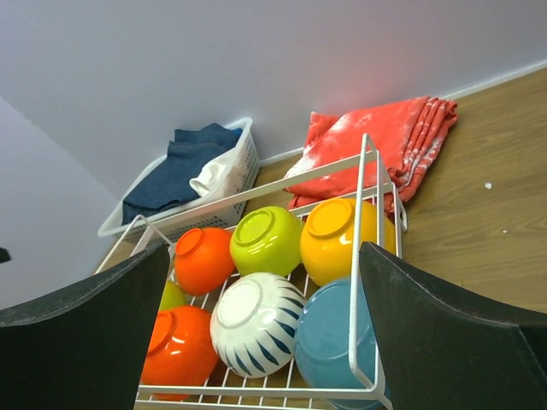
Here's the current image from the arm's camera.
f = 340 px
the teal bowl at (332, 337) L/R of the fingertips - right
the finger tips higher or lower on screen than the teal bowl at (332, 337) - higher
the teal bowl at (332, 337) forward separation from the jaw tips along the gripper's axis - 1 centimetre
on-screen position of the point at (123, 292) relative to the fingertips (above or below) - below
